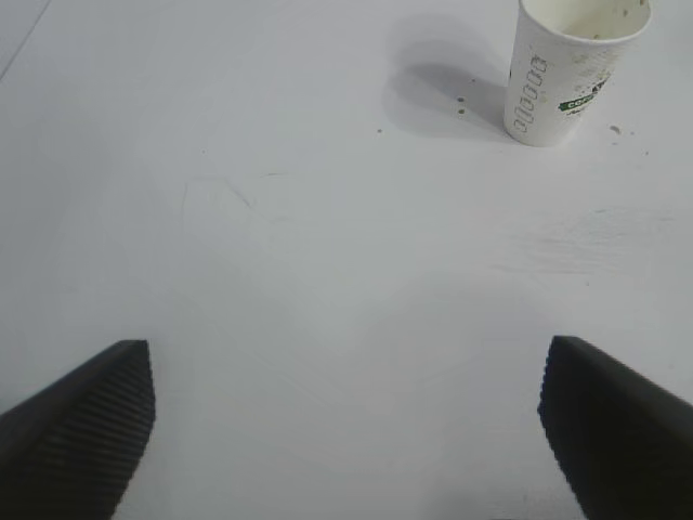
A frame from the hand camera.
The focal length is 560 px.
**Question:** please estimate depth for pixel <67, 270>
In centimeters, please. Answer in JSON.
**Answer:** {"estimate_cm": 39.7}

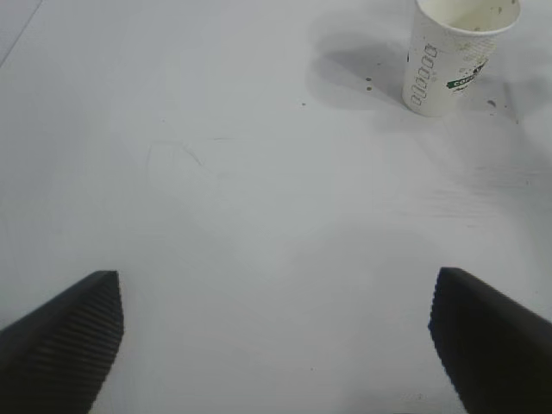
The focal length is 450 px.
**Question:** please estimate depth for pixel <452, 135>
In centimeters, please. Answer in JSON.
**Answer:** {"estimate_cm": 42.6}

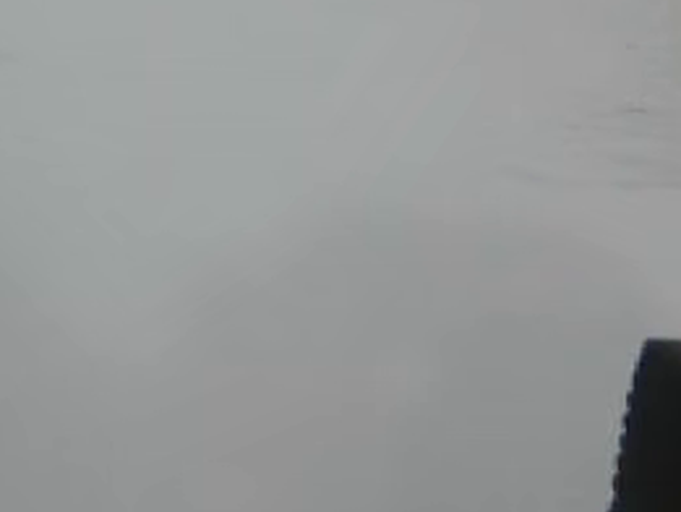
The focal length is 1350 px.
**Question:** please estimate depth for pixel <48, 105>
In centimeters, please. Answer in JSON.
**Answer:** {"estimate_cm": 39.1}

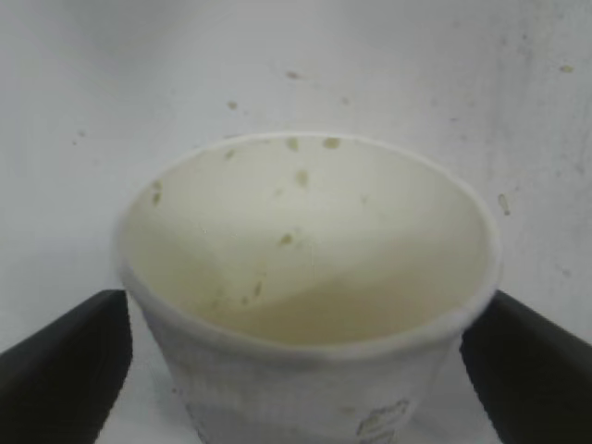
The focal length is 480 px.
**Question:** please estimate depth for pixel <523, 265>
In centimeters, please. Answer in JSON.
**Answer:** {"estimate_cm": 15.5}

